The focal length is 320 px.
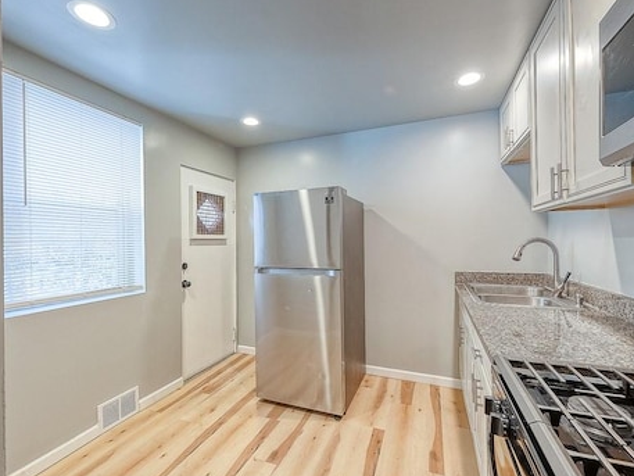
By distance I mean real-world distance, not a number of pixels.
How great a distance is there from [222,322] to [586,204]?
120 inches

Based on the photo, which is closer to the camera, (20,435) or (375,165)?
(20,435)

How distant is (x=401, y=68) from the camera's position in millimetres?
1945

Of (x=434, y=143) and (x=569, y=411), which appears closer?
(x=569, y=411)

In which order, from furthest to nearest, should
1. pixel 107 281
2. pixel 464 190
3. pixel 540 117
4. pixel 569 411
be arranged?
pixel 464 190 > pixel 107 281 > pixel 540 117 > pixel 569 411

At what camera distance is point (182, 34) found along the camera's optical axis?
1600 millimetres

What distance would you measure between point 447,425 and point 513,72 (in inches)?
91.8

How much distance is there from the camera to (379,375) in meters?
2.91

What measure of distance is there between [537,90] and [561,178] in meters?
0.58

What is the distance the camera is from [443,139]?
9.00 feet

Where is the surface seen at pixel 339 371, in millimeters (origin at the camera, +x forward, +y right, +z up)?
(2279, 157, -970)

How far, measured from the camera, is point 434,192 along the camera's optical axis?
2778 mm

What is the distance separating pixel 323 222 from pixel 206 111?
1.32 meters

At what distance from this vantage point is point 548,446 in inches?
23.7

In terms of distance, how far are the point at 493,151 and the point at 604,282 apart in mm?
1345

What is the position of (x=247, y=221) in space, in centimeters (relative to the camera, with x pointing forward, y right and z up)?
(349, -78, 18)

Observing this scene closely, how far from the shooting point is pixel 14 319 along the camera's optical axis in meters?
1.63

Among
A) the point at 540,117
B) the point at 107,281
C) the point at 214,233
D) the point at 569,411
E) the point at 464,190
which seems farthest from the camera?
the point at 214,233

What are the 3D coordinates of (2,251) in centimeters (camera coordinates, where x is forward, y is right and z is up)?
(59, -60, -3)

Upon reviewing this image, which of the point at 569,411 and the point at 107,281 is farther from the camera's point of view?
the point at 107,281

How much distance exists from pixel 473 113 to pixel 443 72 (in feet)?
2.68

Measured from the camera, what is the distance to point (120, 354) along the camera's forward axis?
2188mm

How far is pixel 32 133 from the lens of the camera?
1758 mm
